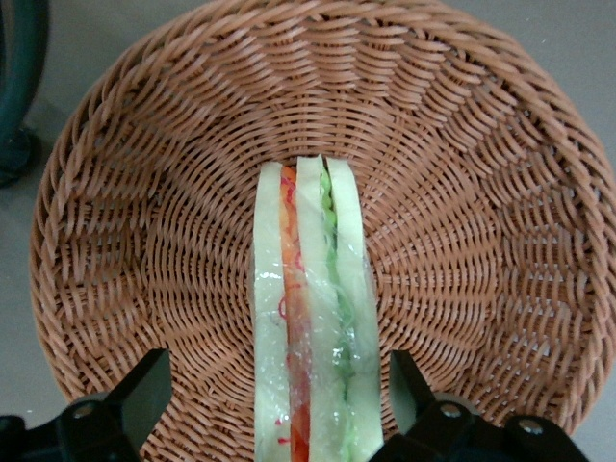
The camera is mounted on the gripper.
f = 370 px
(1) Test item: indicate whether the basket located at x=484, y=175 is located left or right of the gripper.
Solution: right
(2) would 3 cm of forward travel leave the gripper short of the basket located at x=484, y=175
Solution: yes
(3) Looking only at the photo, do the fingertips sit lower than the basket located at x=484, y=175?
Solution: yes
